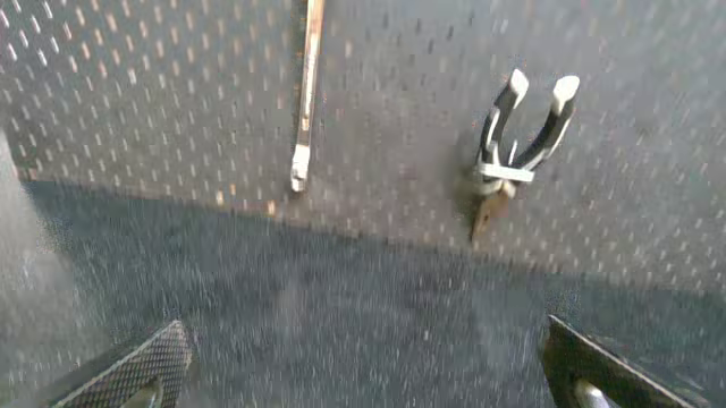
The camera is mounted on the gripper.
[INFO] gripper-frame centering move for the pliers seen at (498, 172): Right: 104 mm and down: 37 mm
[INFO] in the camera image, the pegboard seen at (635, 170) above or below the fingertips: Above
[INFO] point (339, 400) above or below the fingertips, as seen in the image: Below
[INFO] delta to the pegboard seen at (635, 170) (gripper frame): Right: 233 mm, down: 42 mm and forward: 247 mm
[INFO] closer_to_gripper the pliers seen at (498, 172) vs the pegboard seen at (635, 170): The pliers
